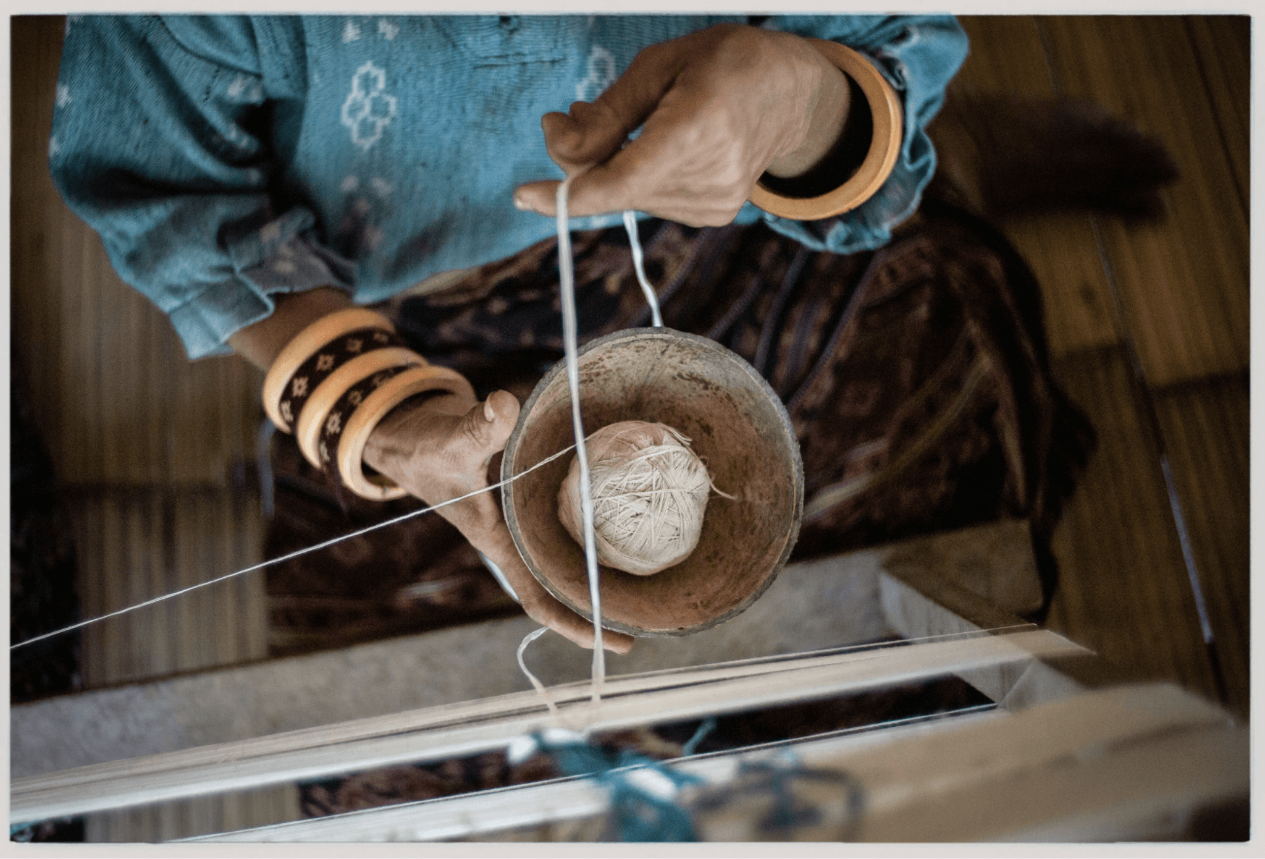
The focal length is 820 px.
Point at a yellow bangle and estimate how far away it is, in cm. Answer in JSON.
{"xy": [873, 158], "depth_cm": 37.7}
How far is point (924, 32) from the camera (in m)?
0.390
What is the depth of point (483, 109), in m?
0.419
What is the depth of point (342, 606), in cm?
55.8
